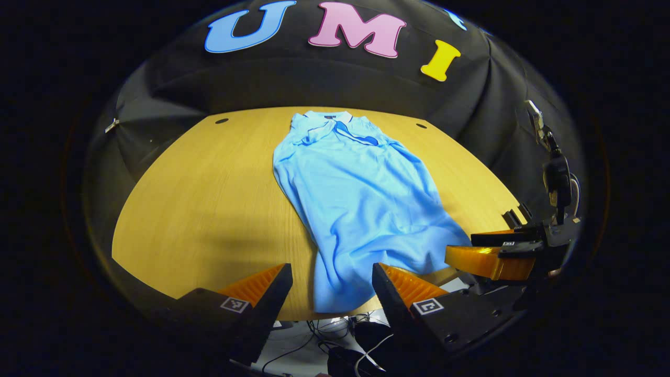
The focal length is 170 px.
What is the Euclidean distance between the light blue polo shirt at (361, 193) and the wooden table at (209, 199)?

approximately 236mm

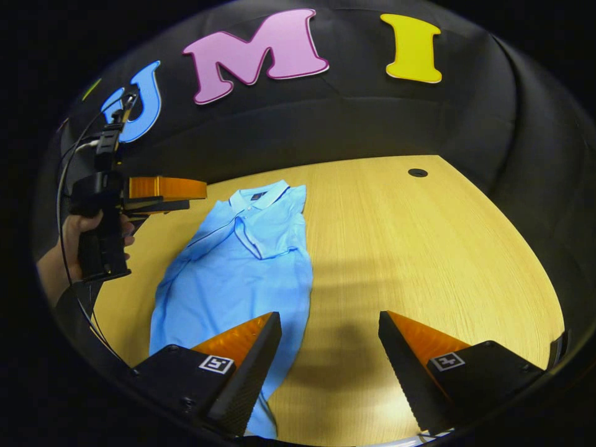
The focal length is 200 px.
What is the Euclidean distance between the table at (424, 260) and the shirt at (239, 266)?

approximately 295mm

